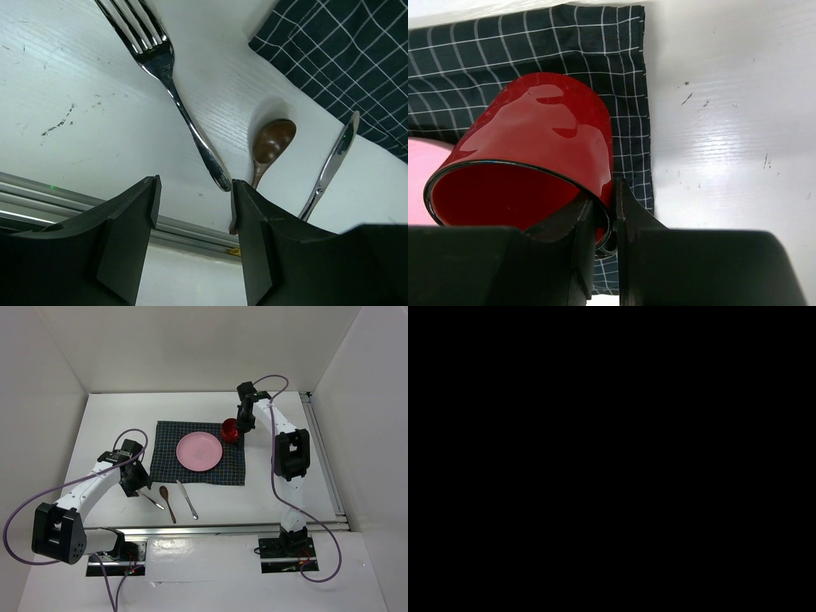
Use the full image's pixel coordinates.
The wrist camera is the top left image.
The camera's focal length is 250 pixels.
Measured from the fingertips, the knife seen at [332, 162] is six inches away.
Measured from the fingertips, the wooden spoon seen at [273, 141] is three inches away.
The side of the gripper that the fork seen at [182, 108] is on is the left.
